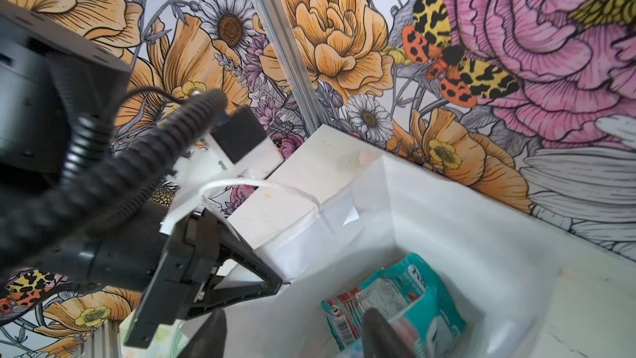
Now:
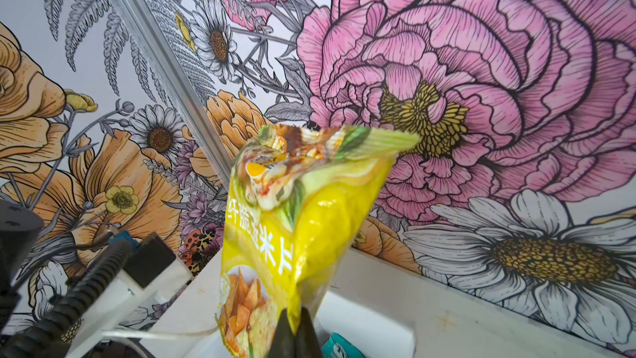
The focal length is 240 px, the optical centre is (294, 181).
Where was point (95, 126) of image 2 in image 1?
[167, 8]
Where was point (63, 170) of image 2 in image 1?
[143, 58]
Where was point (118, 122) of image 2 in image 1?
[188, 5]
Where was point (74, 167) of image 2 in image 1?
[152, 55]
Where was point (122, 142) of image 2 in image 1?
[193, 30]
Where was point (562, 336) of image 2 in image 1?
out of view
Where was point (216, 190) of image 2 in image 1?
[284, 97]
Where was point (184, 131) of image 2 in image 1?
[255, 21]
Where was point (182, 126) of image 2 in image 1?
[252, 15]
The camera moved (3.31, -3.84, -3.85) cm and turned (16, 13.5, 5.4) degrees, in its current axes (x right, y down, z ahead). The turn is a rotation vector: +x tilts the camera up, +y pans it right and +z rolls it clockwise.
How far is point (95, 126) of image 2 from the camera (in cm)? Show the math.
Same point in image 1: (167, 8)
Lens distortion: small, but non-square pixels can throw off triangulation
Depth: about 43.3 cm
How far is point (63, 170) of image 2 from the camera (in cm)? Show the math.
Same point in image 1: (143, 58)
Lens distortion: small, but non-square pixels can throw off triangulation
Depth: about 41.1 cm
